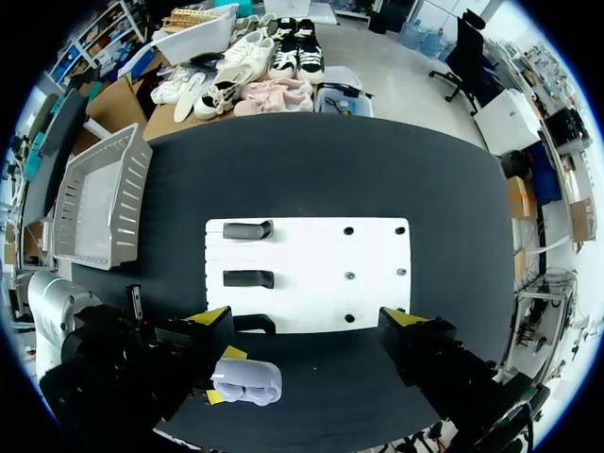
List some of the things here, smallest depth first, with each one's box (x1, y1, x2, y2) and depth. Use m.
white board: [206, 218, 411, 333]; 0.262 m
pink shoe: [234, 90, 313, 116]; 0.467 m
white sneaker: [193, 64, 253, 120]; 0.485 m
pink shoe: [240, 77, 312, 99]; 0.487 m
white sneaker: [174, 72, 206, 123]; 0.508 m
white plastic bin: [314, 86, 374, 117]; 0.900 m

